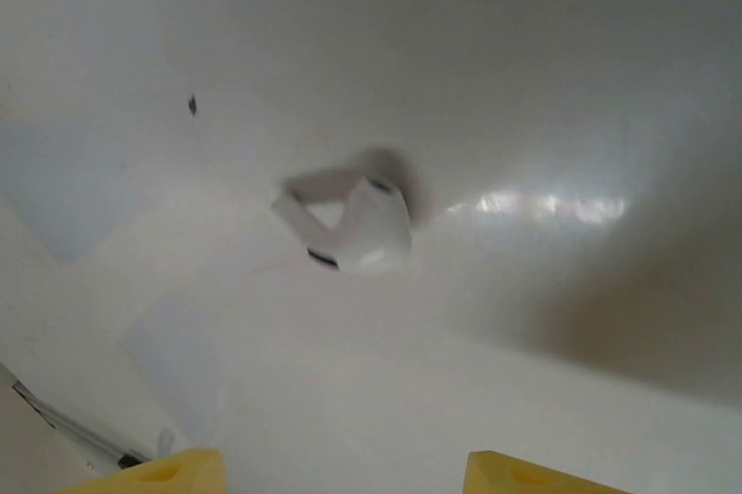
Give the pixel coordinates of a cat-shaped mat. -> I don't see a cat-shaped mat.
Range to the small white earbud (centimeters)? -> That's 8.6 cm.
